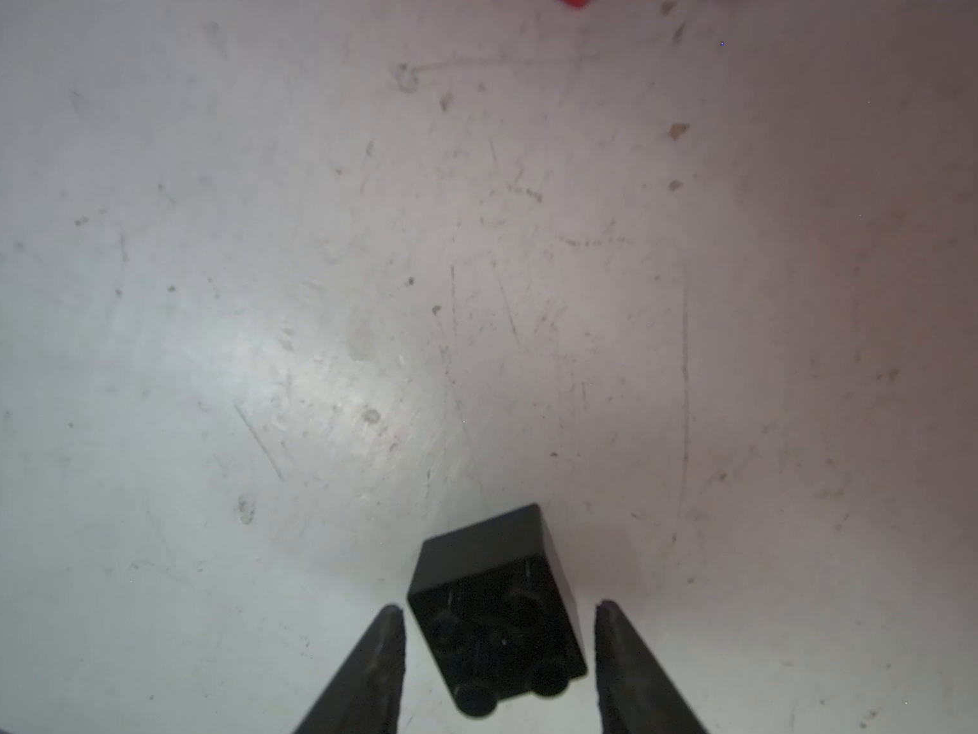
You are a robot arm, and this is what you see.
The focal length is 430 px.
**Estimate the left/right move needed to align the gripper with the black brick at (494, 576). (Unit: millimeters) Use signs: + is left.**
+3

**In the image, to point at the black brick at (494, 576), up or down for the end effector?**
up

